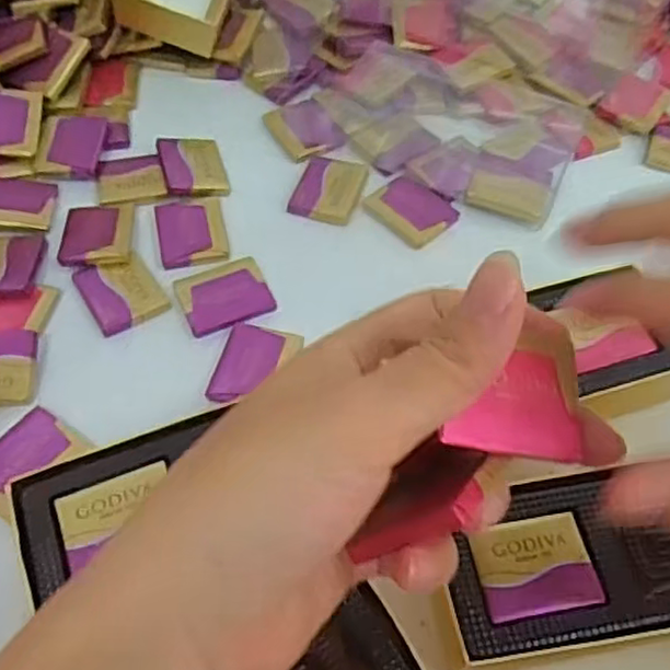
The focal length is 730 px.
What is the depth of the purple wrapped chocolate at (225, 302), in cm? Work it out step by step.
Opposite edges: (182, 311), (265, 281)
Real span ≈ 4.0 cm
Apparent span = √((265 − 182)² + (311 − 281)²) = 88 px
Distance = focal length × real span ÷ apparent span = 730 × 4.0 ÷ 88 = 33.2 cm
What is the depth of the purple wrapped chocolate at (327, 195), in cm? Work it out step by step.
Opposite edges: (298, 181), (360, 198)
Real span ≈ 3.3 cm
Apparent span = √((360 − 298)² + (198 − 181)²) = 64 px
Distance = focal length × real span ÷ apparent span = 730 × 3.3 ÷ 64 = 37.6 cm
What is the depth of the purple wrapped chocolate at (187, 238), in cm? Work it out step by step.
Opposite edges: (157, 238), (225, 225)
Real span ≈ 3.4 cm
Apparent span = √((225 − 157)² + (238 − 225)²) = 69 px
Distance = focal length × real span ÷ apparent span = 730 × 3.4 ÷ 69 = 36.0 cm
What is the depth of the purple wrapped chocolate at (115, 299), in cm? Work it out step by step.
Opposite edges: (80, 267), (118, 334)
Real span ≈ 3.5 cm
Apparent span = √((118 − 80)² + (334 − 267)²) = 77 px
Distance = focal length × real span ÷ apparent span = 730 × 3.5 ÷ 77 = 33.2 cm
